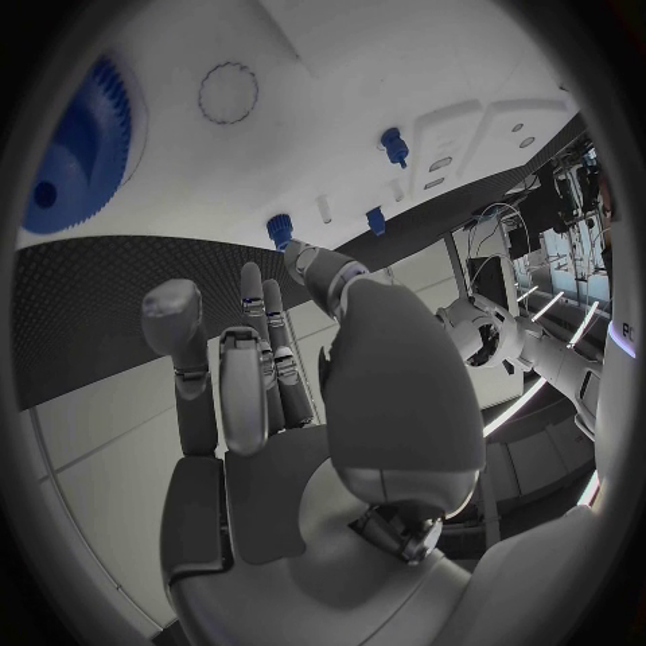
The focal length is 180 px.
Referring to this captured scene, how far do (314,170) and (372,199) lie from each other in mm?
100

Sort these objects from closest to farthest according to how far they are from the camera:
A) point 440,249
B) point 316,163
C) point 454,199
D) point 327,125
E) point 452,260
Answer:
point 327,125 → point 316,163 → point 454,199 → point 452,260 → point 440,249

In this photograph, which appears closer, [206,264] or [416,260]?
[206,264]

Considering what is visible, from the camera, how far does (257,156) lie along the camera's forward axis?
83mm

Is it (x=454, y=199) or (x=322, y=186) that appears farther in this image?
(x=454, y=199)

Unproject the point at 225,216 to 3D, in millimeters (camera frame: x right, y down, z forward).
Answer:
(-68, -63, 117)

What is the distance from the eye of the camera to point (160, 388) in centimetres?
80.1

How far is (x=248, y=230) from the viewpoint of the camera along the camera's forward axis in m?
0.15

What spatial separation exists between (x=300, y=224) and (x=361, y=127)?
107 mm

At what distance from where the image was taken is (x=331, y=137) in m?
0.09

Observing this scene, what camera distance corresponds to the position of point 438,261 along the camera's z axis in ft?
4.25

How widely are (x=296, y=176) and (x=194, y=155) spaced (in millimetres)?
70

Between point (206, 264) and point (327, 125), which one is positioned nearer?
point (327, 125)

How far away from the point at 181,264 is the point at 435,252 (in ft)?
5.43

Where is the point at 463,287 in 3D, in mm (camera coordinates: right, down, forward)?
(748, -144, 748)

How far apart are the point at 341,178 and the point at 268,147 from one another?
7.1 centimetres

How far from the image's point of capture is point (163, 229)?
0.304ft

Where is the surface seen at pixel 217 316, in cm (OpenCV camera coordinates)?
(-25.2, -1.1, 42.4)

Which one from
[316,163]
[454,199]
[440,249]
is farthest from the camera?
[440,249]

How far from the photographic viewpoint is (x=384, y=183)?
0.16 meters

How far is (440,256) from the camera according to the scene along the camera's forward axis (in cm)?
128.0

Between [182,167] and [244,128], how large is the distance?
0.04 m

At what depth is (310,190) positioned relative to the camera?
0.13m
